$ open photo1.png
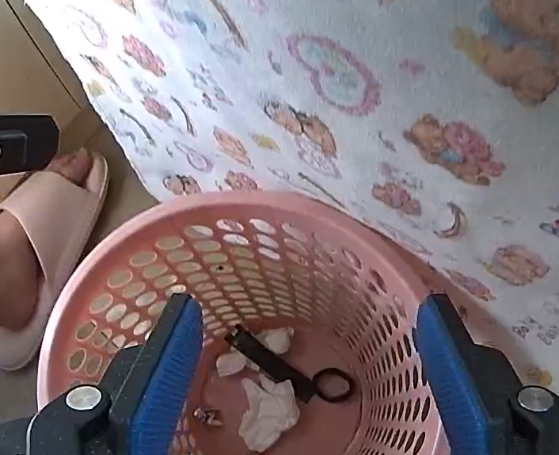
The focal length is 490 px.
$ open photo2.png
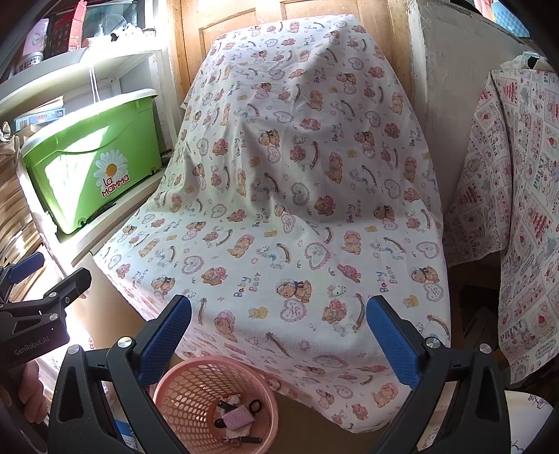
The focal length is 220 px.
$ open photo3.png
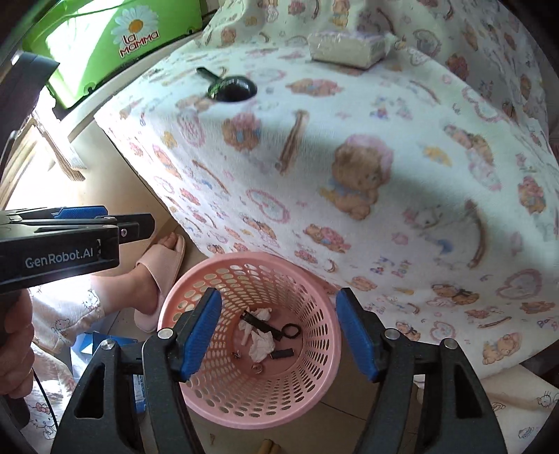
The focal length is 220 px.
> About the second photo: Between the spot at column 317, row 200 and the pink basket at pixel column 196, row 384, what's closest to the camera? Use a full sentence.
Of the spot at column 317, row 200 and the pink basket at pixel column 196, row 384, the lower depth value goes to the spot at column 317, row 200.
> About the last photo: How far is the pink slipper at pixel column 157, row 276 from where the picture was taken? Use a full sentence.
The pink slipper at pixel column 157, row 276 is at a depth of 0.45 m.
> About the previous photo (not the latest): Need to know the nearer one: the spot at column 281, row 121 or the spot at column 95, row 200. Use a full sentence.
Between the spot at column 281, row 121 and the spot at column 95, row 200, the lens is nearest to the spot at column 281, row 121.
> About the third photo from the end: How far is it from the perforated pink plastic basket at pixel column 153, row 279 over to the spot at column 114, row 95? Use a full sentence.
In the real scene, the perforated pink plastic basket at pixel column 153, row 279 and the spot at column 114, row 95 are separated by 0.13 m, point to point.
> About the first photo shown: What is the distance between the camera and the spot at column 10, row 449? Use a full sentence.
The distance from the camera to the spot at column 10, row 449 is 0.07 m.
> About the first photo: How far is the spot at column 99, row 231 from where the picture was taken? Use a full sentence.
Measured from the camera, the spot at column 99, row 231 is 0.54 m away.
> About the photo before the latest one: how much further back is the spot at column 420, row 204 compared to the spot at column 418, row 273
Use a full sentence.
The camera's distance to the spot at column 420, row 204 is greater than its distance to the spot at column 418, row 273 by 0.08 m.
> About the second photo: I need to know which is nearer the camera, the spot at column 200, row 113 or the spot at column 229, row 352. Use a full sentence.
Of the spot at column 200, row 113 and the spot at column 229, row 352, the one in front from the camera's view is the spot at column 229, row 352.
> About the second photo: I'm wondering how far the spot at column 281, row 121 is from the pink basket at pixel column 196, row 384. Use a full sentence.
The direct distance between the pink basket at pixel column 196, row 384 and the spot at column 281, row 121 works out to 0.55 m.
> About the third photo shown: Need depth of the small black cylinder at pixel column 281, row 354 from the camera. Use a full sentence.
From the look of it, the small black cylinder at pixel column 281, row 354 is 0.40 m from the camera.
